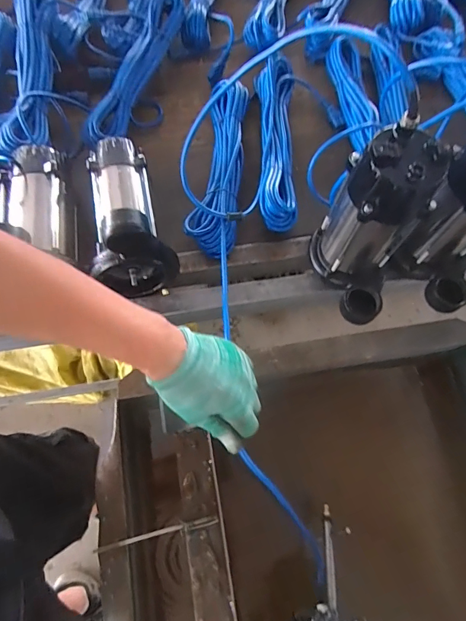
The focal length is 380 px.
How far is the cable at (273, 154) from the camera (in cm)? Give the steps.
Edges: (273, 56), (278, 233)
True size ≈ 30.0 cm
Size in pixels = √((278 − 273)² + (233 − 56)²) = 177 px
Distance = focal length × true size ÷ size in pixels = 380 × 30.0 ÷ 177 = 64.4 cm
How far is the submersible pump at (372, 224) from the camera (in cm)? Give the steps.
Edges: (430, 136), (343, 317)
True size ≈ 25.6 cm
Size in pixels = √((430 − 343)² + (317 − 136)²) = 201 px
Distance = focal length × true size ÷ size in pixels = 380 × 25.6 ÷ 201 = 48.4 cm
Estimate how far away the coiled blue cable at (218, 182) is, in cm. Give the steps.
Edges: (235, 82), (216, 260)
True size ≈ 29.4 cm
Size in pixels = √((235 − 216)² + (260 − 82)²) = 179 px
Distance = focal length × true size ÷ size in pixels = 380 × 29.4 ÷ 179 = 62.4 cm
